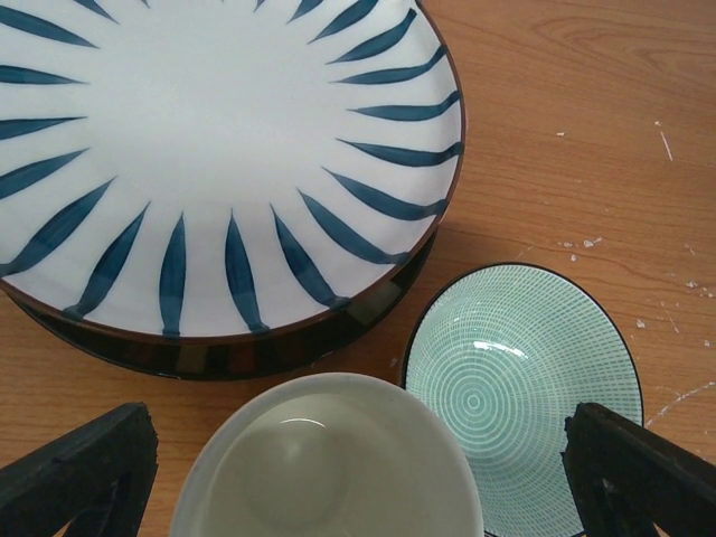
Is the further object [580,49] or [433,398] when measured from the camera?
[580,49]

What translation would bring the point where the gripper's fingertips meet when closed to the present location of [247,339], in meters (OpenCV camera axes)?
(-0.035, -0.013, 0.045)

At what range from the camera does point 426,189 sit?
0.581ft

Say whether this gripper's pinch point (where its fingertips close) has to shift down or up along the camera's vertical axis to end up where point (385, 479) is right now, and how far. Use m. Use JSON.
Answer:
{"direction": "down", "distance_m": 0.046}

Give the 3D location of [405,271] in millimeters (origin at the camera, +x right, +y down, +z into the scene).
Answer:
(25, 1, 217)

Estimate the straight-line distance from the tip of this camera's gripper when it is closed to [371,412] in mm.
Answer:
60

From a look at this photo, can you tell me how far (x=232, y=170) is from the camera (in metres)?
0.169

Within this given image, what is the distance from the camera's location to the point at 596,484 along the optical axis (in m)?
0.082

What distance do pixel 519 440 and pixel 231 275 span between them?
0.164 metres

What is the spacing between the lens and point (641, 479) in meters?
0.069

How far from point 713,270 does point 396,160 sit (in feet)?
0.868

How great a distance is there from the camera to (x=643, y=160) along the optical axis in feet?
1.027

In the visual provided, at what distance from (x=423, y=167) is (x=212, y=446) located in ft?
0.429

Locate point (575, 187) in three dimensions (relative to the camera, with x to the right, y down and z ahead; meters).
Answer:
(0.148, -0.055, 0.291)

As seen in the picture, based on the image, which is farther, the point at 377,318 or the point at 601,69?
the point at 601,69

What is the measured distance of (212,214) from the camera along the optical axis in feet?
0.529

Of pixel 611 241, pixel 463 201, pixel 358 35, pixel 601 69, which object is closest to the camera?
pixel 358 35

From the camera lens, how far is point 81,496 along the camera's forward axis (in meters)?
0.071

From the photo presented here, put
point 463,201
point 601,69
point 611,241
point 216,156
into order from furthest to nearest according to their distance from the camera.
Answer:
1. point 601,69
2. point 611,241
3. point 463,201
4. point 216,156

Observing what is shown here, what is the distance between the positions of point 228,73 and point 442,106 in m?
0.092

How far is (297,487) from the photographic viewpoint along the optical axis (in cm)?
20.2

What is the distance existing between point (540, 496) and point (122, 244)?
20.0 centimetres

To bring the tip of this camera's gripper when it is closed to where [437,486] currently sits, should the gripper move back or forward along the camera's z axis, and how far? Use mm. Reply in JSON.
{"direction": "forward", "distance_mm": 38}

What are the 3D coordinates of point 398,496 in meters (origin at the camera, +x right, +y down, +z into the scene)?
(0.016, 0.081, 0.157)

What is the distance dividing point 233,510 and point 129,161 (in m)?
0.154

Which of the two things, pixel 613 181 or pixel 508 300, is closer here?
pixel 508 300

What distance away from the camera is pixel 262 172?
171 millimetres
